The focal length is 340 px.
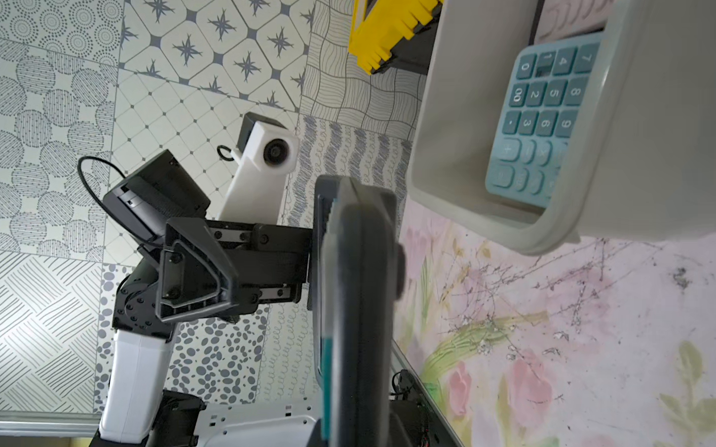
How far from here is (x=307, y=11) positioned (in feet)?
2.309

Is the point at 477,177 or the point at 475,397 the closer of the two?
the point at 477,177

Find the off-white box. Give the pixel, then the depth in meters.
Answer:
[634, 99], 0.163 meters

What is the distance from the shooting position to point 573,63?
26.2 centimetres

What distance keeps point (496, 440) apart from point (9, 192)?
88.2cm

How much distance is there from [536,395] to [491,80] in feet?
0.970

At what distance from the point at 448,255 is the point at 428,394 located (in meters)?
0.210

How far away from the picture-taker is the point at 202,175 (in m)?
0.694

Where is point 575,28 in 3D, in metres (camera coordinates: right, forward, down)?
(0.169, 0.273, -0.140)

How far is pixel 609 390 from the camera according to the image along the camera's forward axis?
0.272 metres

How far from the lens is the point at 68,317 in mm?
677

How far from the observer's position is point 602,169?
0.553ft

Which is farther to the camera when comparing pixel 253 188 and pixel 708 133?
pixel 253 188

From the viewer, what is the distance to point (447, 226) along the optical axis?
562 millimetres

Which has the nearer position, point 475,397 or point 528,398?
point 528,398

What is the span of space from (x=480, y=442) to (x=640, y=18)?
0.418 m

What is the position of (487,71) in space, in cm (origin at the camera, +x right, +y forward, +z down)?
(12.6, 33.9, -13.7)

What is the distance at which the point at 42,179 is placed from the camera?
0.628m
